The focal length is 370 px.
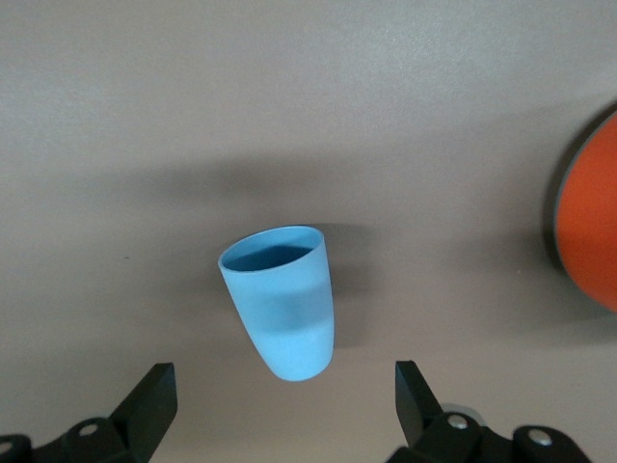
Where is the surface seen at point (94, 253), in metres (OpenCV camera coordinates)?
(-0.189, 0.018, 0.325)

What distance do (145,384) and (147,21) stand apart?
0.824ft

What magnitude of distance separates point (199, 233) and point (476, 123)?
0.23 metres

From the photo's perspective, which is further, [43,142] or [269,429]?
[269,429]

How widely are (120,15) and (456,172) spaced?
0.27 metres

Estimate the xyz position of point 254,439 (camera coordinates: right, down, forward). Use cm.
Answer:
(-5.8, 21.3, 38.2)

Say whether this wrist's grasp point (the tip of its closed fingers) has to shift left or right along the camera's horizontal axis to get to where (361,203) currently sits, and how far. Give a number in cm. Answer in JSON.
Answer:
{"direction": "right", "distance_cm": 5.1}

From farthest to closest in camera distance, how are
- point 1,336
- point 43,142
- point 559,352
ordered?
point 1,336, point 559,352, point 43,142

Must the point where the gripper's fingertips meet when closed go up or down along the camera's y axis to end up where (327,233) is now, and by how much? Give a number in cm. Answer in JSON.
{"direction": "up", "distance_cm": 5.9}

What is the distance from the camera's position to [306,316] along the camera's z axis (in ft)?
0.89

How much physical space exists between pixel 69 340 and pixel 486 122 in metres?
0.41

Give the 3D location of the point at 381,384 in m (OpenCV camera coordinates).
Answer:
(0.067, 0.143, 0.352)

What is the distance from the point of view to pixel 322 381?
35.4 cm

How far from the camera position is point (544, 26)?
25.1cm

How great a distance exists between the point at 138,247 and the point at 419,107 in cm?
25.6

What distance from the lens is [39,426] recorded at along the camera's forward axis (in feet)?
1.29

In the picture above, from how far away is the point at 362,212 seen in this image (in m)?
0.30

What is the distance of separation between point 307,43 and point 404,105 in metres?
0.08

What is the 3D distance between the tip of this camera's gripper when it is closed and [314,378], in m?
0.21

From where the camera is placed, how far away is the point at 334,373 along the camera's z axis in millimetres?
351

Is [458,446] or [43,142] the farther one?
[43,142]

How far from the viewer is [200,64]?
271 millimetres

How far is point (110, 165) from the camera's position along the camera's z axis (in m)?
0.30

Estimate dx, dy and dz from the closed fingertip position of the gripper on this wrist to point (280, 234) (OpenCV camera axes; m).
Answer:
(-0.015, -0.058, 0.144)

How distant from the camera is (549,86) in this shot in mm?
263

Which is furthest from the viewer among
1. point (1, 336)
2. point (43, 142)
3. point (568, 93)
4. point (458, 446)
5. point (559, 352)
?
point (1, 336)
